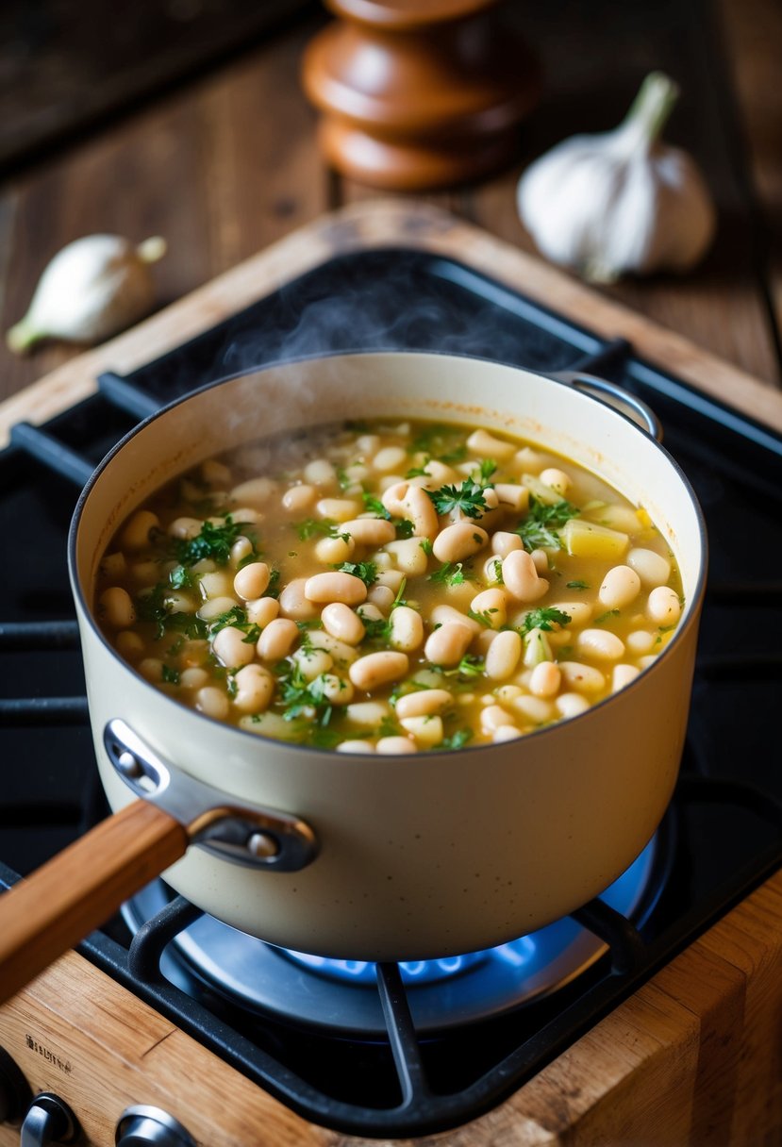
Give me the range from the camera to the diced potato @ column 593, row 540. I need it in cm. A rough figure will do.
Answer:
68 centimeters.
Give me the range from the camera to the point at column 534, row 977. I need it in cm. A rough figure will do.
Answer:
65 centimeters.
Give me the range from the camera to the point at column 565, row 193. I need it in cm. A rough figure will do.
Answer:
96 centimeters.
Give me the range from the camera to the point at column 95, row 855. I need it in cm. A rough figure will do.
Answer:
54 centimeters.
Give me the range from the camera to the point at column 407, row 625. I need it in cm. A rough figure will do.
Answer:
65 centimeters.
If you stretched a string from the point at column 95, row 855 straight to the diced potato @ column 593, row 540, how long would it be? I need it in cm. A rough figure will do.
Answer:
22 centimeters.
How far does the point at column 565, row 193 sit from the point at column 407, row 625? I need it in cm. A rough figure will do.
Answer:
38 centimeters.
